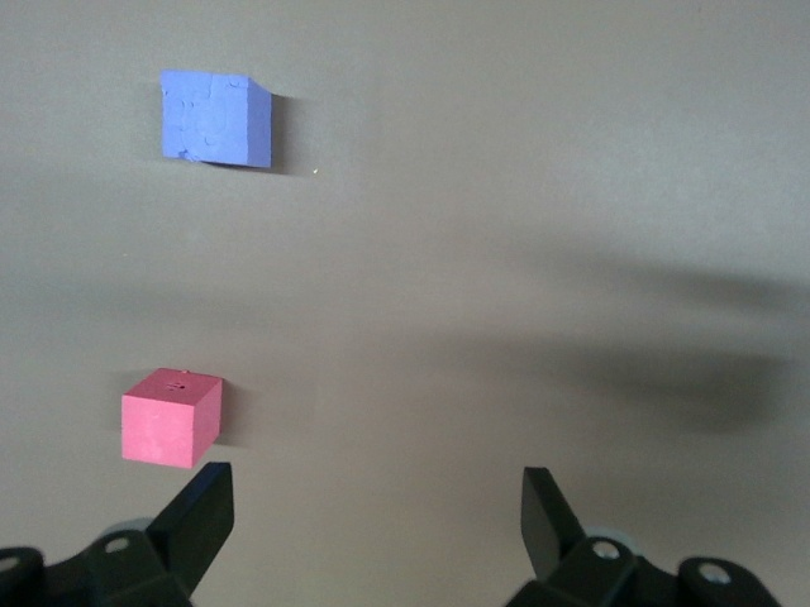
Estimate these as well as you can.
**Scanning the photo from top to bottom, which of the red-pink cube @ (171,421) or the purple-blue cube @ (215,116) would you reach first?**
The purple-blue cube.

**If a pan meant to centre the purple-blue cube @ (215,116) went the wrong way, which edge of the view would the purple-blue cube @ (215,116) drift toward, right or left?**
Left.

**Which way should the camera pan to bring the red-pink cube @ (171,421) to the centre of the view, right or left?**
Left.

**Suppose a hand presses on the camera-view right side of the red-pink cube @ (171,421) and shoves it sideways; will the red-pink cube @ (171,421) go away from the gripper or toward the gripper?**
Away from the gripper.

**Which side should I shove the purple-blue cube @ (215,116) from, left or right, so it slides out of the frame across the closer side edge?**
Right.

